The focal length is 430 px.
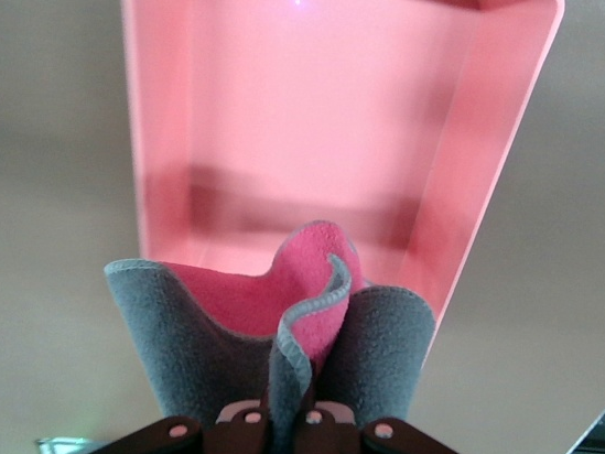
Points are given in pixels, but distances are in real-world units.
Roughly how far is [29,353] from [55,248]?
0.539ft

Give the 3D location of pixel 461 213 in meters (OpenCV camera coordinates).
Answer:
(0.123, -0.011, 0.325)

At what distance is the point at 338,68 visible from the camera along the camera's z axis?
1.134 ft

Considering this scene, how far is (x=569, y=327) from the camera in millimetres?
489

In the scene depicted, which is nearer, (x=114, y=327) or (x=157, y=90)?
(x=157, y=90)

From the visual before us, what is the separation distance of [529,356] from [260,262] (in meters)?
0.356

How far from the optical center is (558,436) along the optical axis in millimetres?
599

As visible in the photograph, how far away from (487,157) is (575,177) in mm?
164

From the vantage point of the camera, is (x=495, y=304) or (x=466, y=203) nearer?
(x=466, y=203)

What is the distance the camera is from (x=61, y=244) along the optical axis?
17.05 inches

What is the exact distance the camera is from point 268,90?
355 mm

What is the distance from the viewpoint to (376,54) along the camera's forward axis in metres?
0.339

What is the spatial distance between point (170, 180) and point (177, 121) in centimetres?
4.7

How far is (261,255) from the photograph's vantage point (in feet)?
1.437

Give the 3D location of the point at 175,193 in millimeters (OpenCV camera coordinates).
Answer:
(-106, -28, 364)

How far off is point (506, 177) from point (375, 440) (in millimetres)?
352

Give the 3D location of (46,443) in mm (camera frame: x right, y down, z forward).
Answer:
(-353, 300, 601)

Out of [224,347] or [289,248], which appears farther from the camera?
[289,248]

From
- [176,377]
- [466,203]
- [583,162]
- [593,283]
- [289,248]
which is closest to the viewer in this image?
[176,377]

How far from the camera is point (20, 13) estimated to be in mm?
329

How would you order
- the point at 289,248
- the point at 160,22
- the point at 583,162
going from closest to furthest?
the point at 289,248 < the point at 160,22 < the point at 583,162

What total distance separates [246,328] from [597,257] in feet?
1.309

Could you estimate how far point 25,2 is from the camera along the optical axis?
0.326 m
